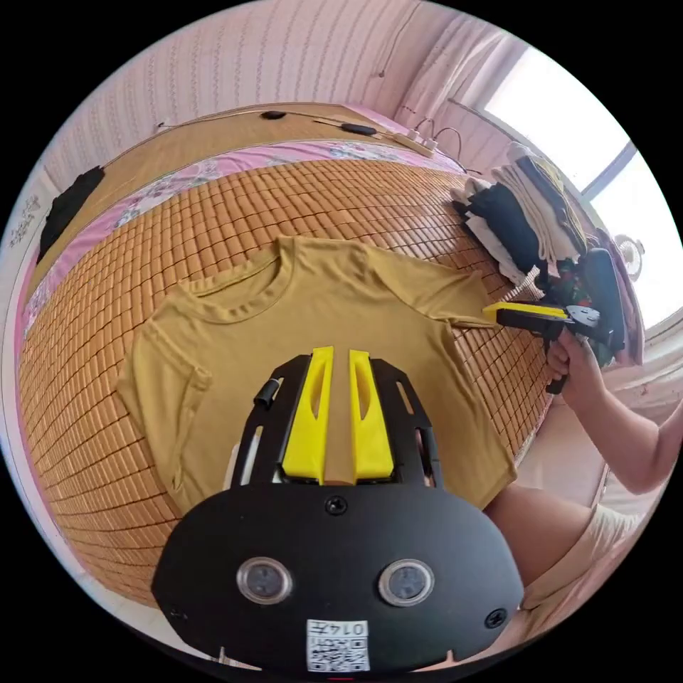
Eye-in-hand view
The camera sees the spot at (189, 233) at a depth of 0.276 m.
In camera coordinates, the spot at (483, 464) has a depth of 0.276 m.
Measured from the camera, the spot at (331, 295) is 0.298 m away.
